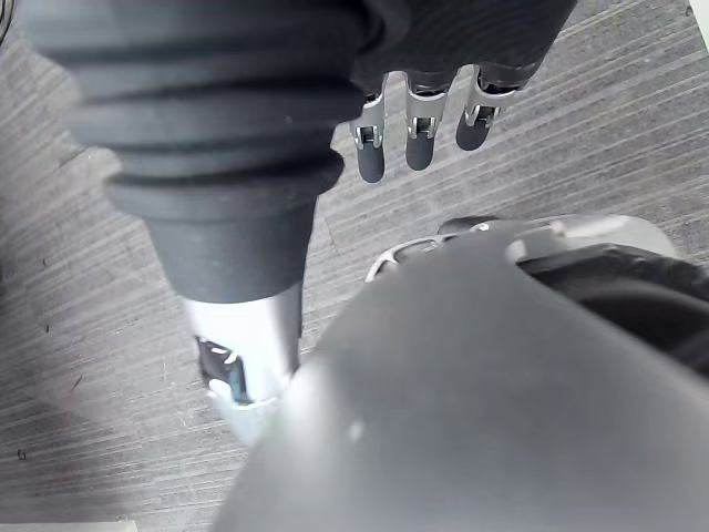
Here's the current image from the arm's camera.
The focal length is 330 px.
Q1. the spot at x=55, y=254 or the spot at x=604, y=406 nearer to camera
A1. the spot at x=604, y=406

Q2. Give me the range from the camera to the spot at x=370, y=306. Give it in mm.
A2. 126 millimetres

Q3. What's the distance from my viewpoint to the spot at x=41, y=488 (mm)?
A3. 797 millimetres

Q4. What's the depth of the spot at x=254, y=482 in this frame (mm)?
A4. 82 millimetres

